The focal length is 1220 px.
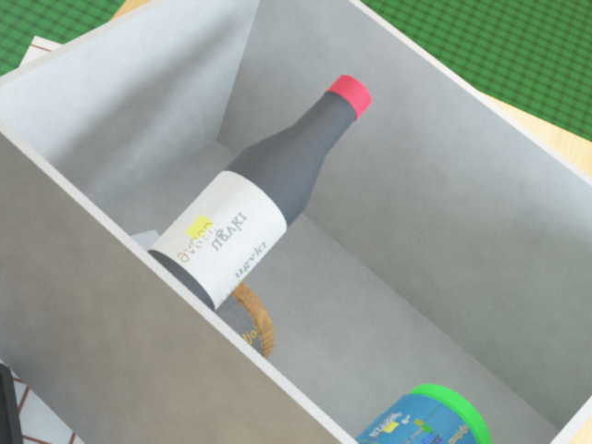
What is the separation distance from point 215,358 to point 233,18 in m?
0.344

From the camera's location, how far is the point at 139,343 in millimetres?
741

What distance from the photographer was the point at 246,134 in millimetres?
1047

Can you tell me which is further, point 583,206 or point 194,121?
point 194,121

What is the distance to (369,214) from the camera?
0.994 metres

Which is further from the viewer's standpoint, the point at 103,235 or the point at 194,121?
the point at 194,121

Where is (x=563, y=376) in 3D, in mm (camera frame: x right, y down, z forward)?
(206, 118, 940)

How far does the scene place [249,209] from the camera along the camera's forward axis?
802 mm

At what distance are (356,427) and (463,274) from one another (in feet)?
0.484

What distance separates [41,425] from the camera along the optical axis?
0.857 meters

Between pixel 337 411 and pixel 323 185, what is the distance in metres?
0.195

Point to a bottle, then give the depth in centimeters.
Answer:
(255,198), 80.5 centimeters

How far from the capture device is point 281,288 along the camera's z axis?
989 mm

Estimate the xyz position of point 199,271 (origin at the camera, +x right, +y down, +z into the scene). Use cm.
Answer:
(-6.2, 3.2, 78.3)

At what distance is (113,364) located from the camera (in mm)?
775

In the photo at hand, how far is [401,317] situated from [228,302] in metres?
0.198

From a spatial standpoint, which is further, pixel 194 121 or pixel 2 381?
pixel 194 121

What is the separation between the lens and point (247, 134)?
1.046 meters
